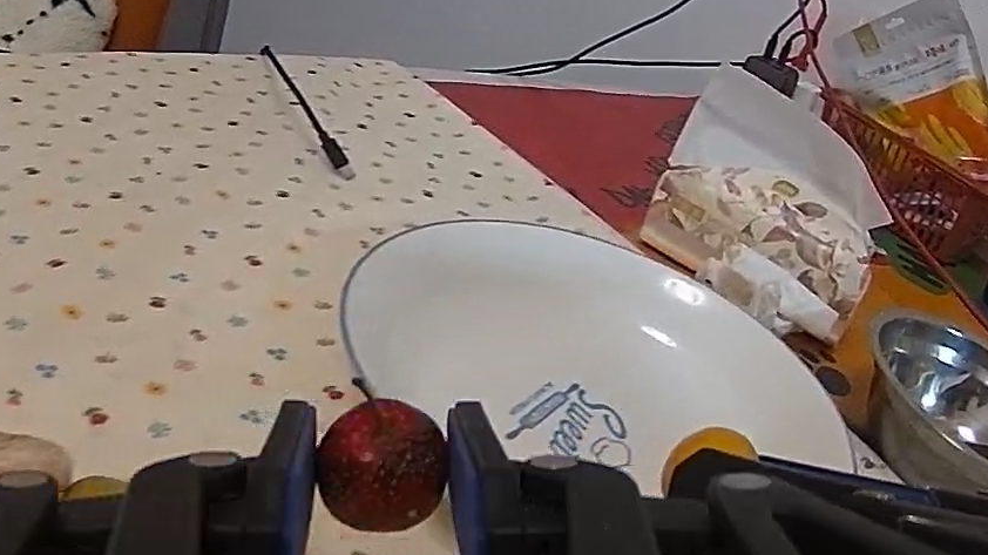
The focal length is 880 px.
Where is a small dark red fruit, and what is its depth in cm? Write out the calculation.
Location: (383, 465)
Edge pixels: (377, 531), (387, 399)
Span in the image = √((387 - 377)² + (531 - 399)²) = 132 px
Actual span ≈ 2.2 cm
Distance = focal length · actual span / span in the image = 880 · 2.2 / 132 = 14.7 cm
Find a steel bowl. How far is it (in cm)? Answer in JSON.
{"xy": [985, 406], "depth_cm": 38.7}
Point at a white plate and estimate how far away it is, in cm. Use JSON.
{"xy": [515, 300], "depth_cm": 37.9}
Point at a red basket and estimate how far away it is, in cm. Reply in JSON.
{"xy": [926, 171], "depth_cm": 67.4}
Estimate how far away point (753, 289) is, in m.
0.438
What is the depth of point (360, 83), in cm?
63.3
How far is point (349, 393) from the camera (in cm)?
32.2
